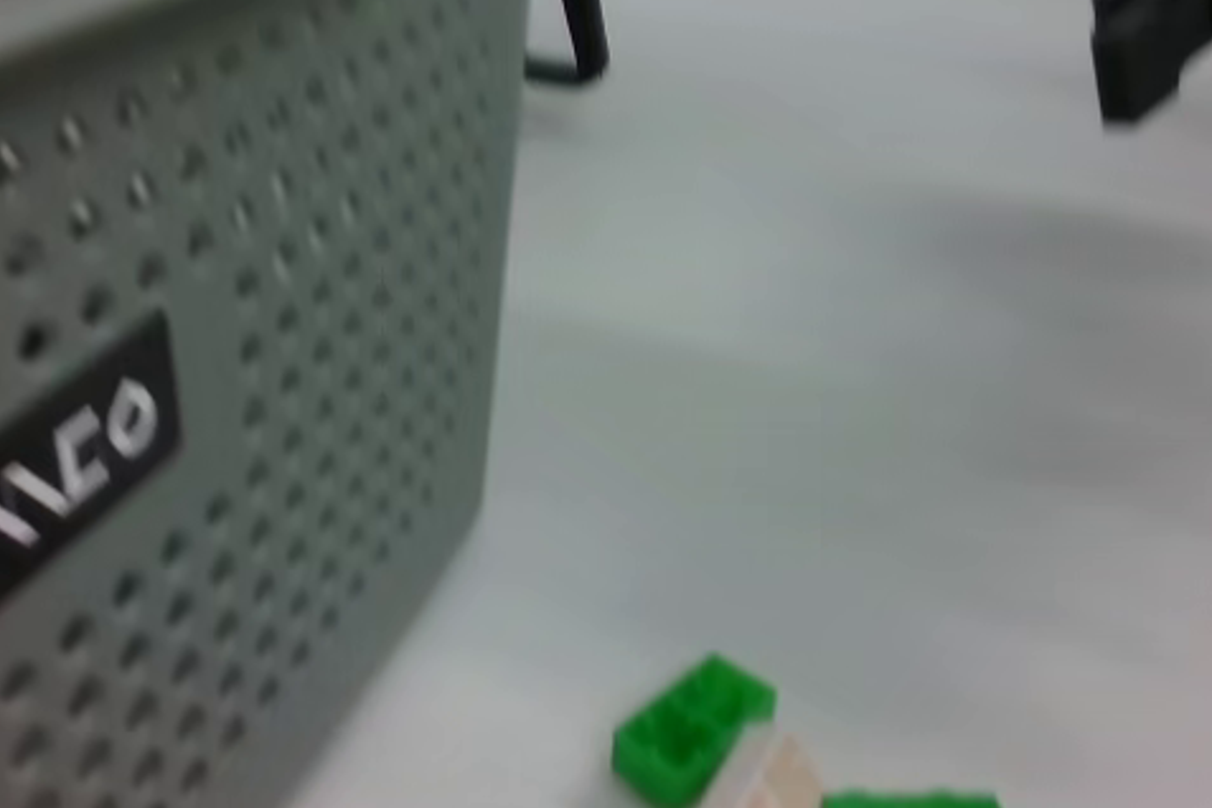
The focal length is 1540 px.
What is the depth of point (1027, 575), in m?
0.355
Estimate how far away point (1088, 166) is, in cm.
57.6
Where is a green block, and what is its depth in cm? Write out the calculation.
Pixel: (672, 748)
Edge pixels: (657, 699), (726, 759)
Apparent size = sqrt((726 - 657)^2 + (759 - 699)^2) = 91 px
Physical size ≈ 1.7 cm
Depth = focal length * physical size / apparent size = 1540 * 1.7 / 91 = 28.8 cm
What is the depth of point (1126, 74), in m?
0.289
